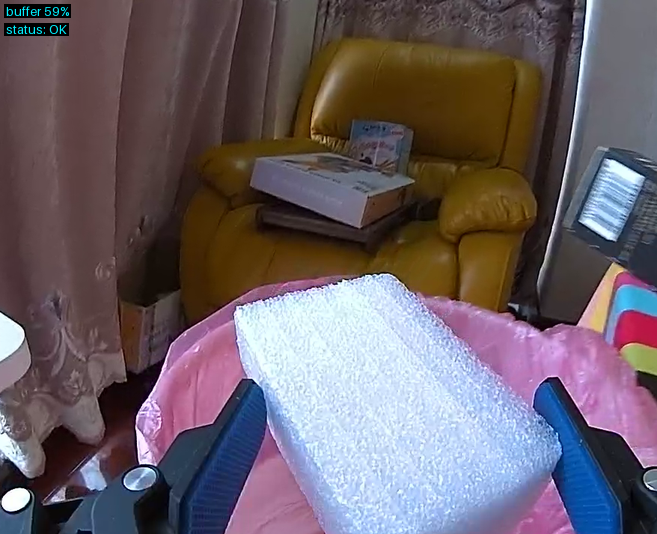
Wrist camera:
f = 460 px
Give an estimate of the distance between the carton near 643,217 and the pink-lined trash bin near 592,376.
11.6 cm
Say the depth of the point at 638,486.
5.9 cm
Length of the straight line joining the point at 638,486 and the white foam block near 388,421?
5.4 cm
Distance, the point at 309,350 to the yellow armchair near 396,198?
106.1 cm
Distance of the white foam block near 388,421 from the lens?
9.6 cm
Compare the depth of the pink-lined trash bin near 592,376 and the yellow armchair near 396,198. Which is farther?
the yellow armchair
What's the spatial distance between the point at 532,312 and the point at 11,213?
181.4 cm
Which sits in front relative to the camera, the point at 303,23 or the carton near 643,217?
the carton near 643,217
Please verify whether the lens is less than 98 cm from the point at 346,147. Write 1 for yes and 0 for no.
0
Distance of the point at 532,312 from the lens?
177.6 cm
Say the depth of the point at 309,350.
11.6 cm
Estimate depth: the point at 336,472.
8.5 cm
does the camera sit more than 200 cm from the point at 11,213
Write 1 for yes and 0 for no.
0
